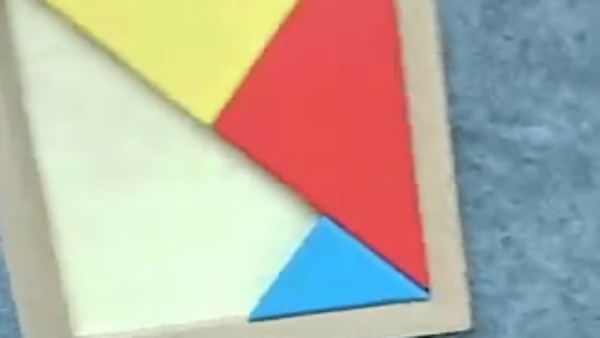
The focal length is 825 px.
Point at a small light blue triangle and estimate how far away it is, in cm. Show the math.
Location: (335, 276)
Endpoints: (327, 219), (338, 310)
Apparent span = √((338 - 327)² + (310 - 219)²) = 92 px
Actual span ≈ 2.4 cm
Depth = focal length · actual span / apparent span = 825 · 2.4 / 92 = 21.5 cm
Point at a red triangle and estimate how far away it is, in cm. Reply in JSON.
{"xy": [340, 107], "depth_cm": 20.7}
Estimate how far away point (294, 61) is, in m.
0.206
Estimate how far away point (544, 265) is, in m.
0.217
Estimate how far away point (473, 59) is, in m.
0.210
